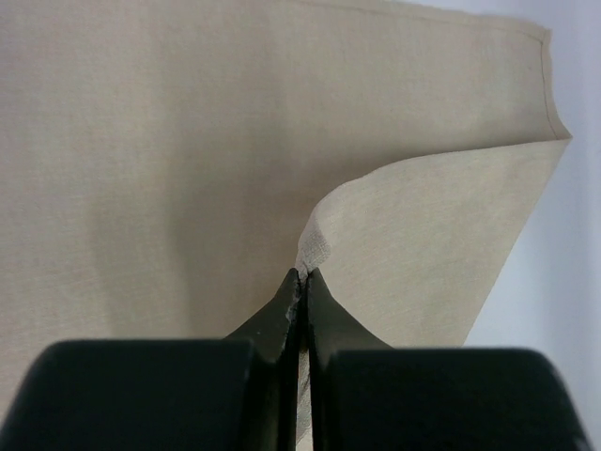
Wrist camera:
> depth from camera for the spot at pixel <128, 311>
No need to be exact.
The camera is 20 centimeters from the spot at pixel <128, 311>.
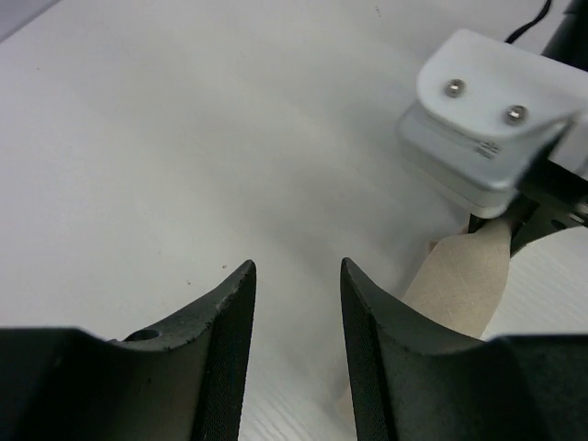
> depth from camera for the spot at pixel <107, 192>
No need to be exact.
The camera is 31 centimeters from the spot at pixel <107, 192>.
